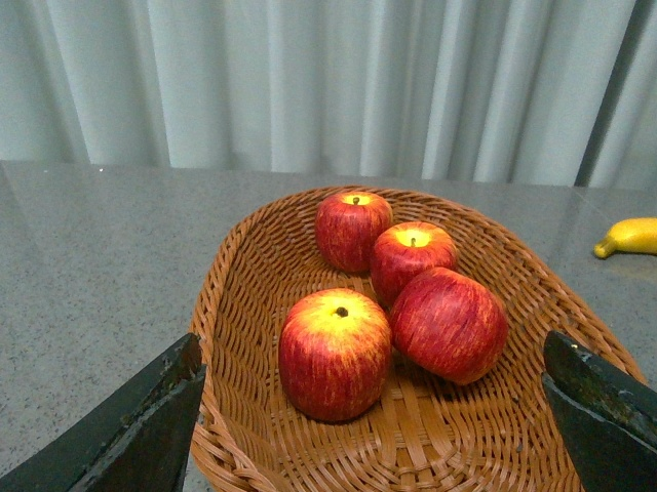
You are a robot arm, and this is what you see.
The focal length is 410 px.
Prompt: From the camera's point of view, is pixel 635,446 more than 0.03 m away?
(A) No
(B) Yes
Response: (B) Yes

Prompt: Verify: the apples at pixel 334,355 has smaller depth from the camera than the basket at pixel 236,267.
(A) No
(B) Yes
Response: (B) Yes

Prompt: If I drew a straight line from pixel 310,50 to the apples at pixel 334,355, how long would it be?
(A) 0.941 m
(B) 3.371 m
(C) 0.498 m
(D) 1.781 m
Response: (C) 0.498 m

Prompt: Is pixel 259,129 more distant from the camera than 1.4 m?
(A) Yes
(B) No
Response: (B) No

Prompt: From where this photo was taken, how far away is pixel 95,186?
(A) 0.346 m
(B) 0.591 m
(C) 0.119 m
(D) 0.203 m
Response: (B) 0.591 m

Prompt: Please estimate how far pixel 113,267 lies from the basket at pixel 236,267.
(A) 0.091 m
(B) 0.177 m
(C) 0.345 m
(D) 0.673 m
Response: (B) 0.177 m

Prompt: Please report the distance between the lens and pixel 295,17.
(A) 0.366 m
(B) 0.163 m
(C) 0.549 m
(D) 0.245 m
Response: (C) 0.549 m

